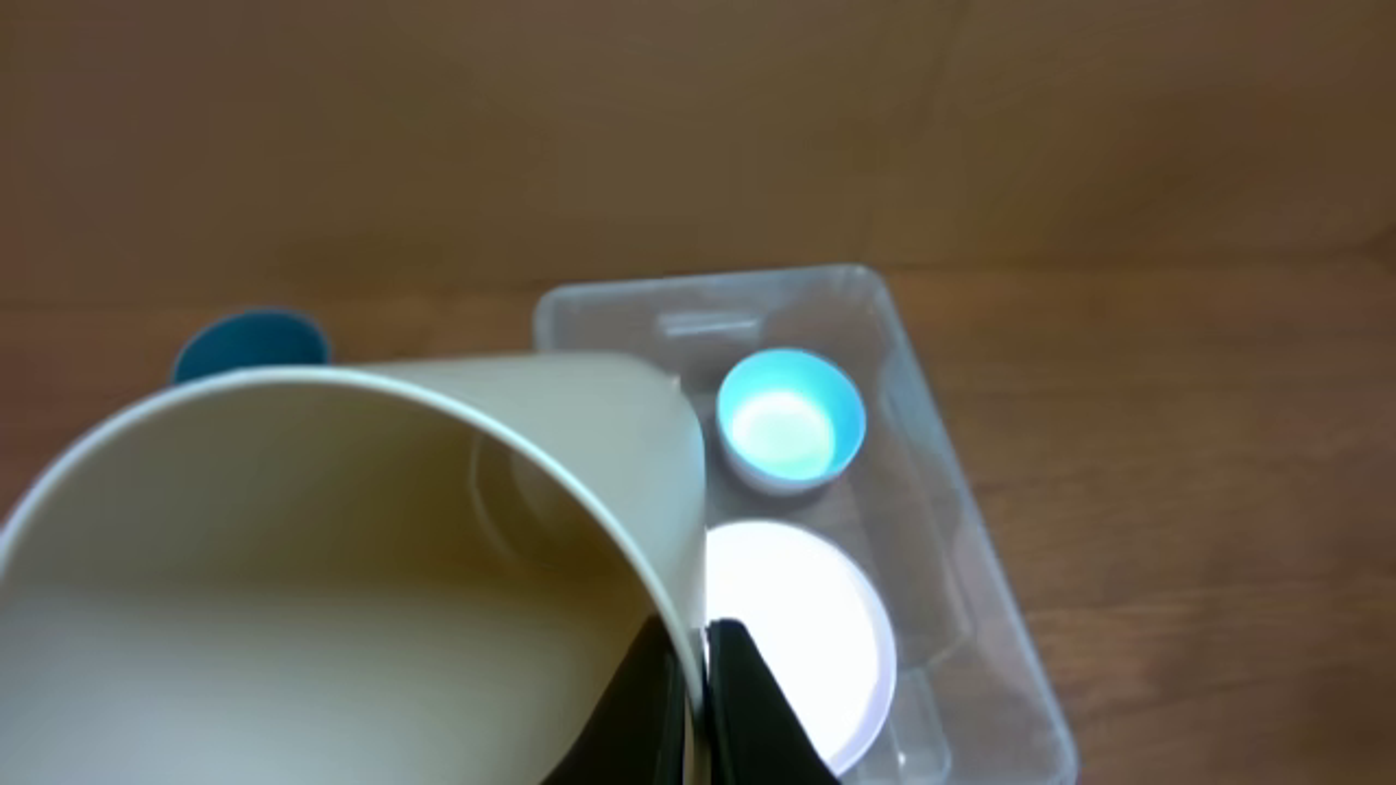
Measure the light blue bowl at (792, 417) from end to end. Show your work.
True size ≈ 11.9 cm
Opposite edges: (718, 421), (864, 421)
Size in pixels = 864 - 718 = 146 px
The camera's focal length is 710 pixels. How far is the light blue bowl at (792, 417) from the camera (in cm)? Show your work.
Depth = focal length × true size / size in pixels = 710 × 11.9 / 146 = 57.9 cm
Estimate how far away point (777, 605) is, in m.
0.537
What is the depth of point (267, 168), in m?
0.539
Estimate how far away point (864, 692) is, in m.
0.505
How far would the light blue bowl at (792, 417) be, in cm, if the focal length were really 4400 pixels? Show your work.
Depth = focal length × true size / size in pixels = 4400 × 11.9 / 146 = 358.6 cm
